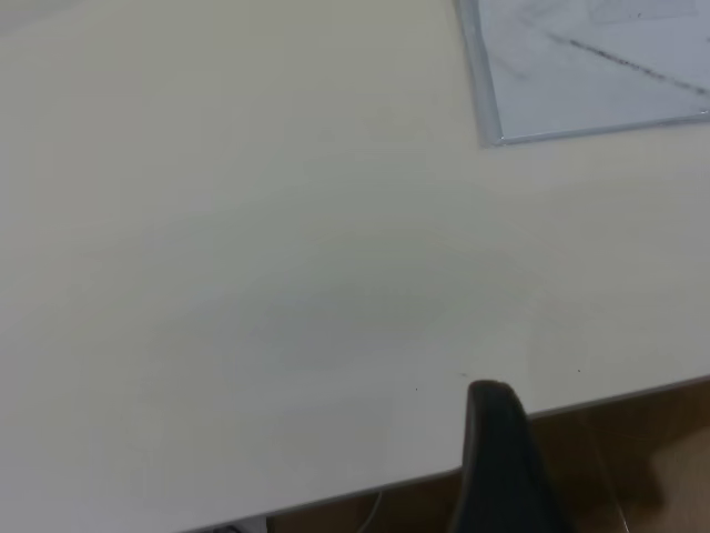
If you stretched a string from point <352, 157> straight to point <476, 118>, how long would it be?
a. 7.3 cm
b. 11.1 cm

b

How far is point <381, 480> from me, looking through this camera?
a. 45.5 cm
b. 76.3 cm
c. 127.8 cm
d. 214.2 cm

a

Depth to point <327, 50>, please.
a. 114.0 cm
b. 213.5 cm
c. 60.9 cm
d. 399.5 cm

c

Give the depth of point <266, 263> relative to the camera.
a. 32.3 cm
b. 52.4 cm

b

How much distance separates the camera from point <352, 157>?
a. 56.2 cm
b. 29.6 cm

a

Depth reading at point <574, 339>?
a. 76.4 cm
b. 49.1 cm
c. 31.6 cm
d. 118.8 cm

b

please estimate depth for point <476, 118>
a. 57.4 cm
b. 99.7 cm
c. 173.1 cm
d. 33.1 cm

a

